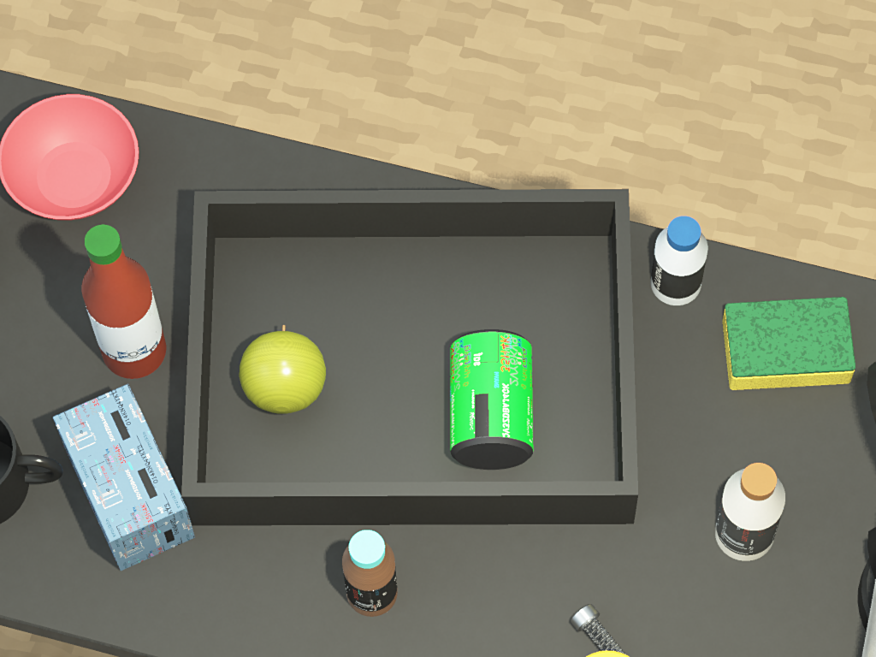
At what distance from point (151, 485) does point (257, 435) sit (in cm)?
13.7

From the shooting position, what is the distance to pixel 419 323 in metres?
2.488

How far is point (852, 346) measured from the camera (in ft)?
7.995

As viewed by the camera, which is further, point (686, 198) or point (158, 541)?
point (686, 198)

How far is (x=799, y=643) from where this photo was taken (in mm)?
2360

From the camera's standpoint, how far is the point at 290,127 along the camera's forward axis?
129.15 inches

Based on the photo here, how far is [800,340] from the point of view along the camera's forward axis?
8.005 ft

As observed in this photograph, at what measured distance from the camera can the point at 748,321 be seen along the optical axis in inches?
96.39

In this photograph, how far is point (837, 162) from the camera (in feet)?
10.663

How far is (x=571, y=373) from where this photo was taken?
2465 millimetres

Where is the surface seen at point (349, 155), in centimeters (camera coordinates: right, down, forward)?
(-8.5, -16.6, 256.4)

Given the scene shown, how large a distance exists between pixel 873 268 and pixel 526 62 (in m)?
0.500

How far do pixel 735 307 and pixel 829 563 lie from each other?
0.820ft

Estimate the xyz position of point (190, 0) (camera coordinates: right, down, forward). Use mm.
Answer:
(-311, -412, 3356)

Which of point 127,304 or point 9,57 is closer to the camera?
point 127,304

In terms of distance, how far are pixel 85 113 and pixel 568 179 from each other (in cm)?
85.0
